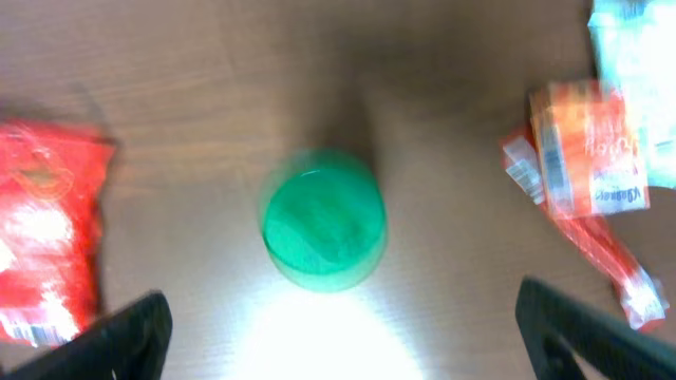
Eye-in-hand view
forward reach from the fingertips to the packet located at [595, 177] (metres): 0.130
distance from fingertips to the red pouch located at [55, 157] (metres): 0.266
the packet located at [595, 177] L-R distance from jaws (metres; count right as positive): 0.166
